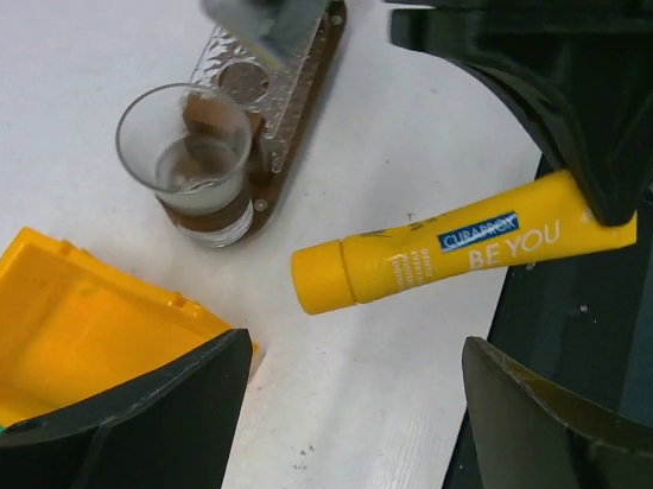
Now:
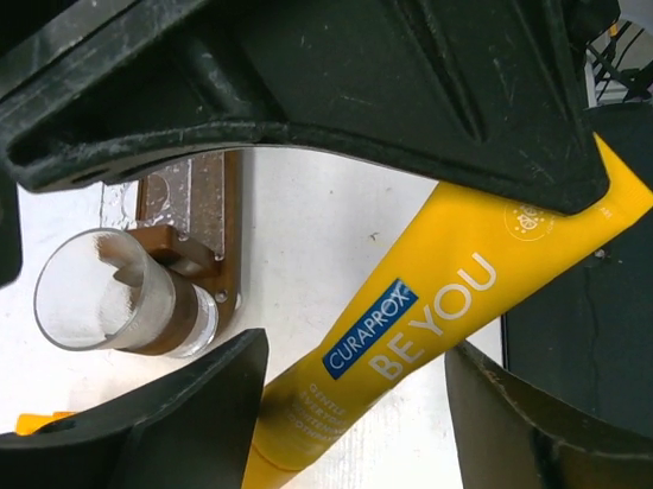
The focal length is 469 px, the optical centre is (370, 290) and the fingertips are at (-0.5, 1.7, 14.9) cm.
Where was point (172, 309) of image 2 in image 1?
[233, 198]
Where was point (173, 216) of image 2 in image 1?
[267, 113]
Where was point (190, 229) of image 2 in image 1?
[275, 132]
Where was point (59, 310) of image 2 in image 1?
[134, 141]
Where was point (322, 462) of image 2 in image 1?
[293, 391]
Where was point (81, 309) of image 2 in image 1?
[147, 151]
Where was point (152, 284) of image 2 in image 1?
[237, 169]
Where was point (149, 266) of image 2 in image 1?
[247, 152]
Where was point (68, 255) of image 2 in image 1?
[166, 97]
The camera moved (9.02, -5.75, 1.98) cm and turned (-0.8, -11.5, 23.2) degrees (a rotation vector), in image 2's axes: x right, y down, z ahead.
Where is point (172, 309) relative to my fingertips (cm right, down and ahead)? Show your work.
Same point in image 1: (233, 198)
Lens distortion: small
With the camera's turn undone = (233, 198) rotated by (0.8, 11.5, -23.2) degrees = (303, 236)
Parallax in x = 303 − 172 = 131 px
Pixels from centre = 303 − 370 = -67 px
Depth = (focal length × move right − pixels from centre × move ahead) ÷ parallax = (469 × 9.02 − (-67) × 1.98) ÷ 131 = (4230.38 − (-132.66)) ÷ 131 = 4363.04 ÷ 131 = 33.3 cm
Right of the camera = (x − centre x) × depth ÷ focal length = (172 − 370) × 33.3 ÷ 469 = -14.1 cm
Down from the camera = (y − centre y) × depth ÷ focal length = (309 − 290) × 33.3 ÷ 469 = 1.3 cm
Offset = (right, down, depth) − fingertips = (-14.1, 1.3, 33.3) − (-0.5, 1.7, 14.9) = (-13.6, -0.4, 18.4) cm
Between the fingers? no
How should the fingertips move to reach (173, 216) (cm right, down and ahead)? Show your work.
Same point in image 1: (267, 113)
Lens distortion: small
With the camera's turn undone = (267, 113) rotated by (0.8, 11.5, -23.2) degrees = (300, 147)
Parallax in x = 300 − 173 = 127 px
Pixels from centre = 300 − 370 = -70 px
Depth = (focal length × move right − pixels from centre × move ahead) ÷ parallax = (469 × 9.02 − (-70) × 1.98) ÷ 127 = (4230.38 − (-138.6)) ÷ 127 = 4368.98 ÷ 127 = 34.4 cm
Right of the camera = (x − centre x) × depth ÷ focal length = (173 − 370) × 34.4 ÷ 469 = -14.4 cm
Down from the camera = (y − centre y) × depth ÷ focal length = (216 − 290) × 34.4 ÷ 469 = -5.4 cm
Offset = (right, down, depth) − fingertips = (-14.4, -5.4, 34.4) − (-0.5, 1.7, 14.9) = (-13.9, -7.1, 19.5) cm
Between the fingers? no
